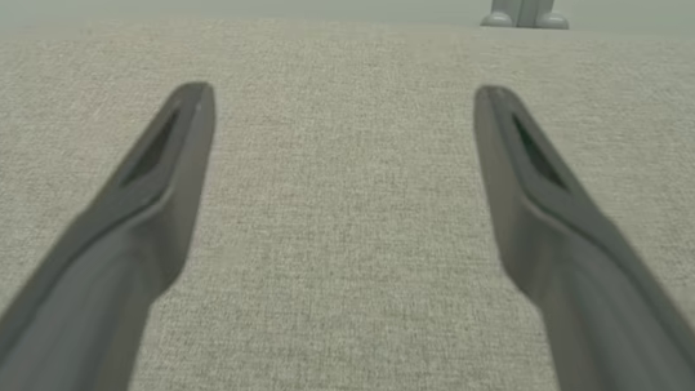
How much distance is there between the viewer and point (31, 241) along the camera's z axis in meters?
0.27

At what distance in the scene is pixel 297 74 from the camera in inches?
14.67

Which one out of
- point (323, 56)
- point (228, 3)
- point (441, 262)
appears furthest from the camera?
point (228, 3)

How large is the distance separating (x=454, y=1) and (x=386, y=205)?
0.53 m

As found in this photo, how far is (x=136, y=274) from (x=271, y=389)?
0.16 metres

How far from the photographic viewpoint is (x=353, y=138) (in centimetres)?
32.2

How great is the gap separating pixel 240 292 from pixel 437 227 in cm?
8.6

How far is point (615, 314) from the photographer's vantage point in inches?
2.79

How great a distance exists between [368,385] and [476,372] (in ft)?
0.12

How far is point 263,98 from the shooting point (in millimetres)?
350

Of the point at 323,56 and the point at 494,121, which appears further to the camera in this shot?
the point at 323,56

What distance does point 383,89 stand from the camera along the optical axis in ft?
1.18

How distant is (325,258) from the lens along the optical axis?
0.26 metres

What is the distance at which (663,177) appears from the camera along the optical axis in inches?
11.99

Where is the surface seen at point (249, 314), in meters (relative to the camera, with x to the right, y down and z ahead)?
(-0.036, 0.043, 0.244)

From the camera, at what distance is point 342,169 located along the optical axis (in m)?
0.30

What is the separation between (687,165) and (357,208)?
0.536 ft

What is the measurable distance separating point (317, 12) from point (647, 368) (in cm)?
72.1

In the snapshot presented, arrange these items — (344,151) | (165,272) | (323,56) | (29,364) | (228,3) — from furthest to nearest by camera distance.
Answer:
(228,3) → (323,56) → (344,151) → (165,272) → (29,364)

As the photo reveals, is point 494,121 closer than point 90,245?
No

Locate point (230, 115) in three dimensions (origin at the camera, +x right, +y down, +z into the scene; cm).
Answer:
(-6.2, -4.3, 33.5)

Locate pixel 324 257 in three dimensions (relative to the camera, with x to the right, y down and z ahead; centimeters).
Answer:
(-0.9, 2.4, 26.3)
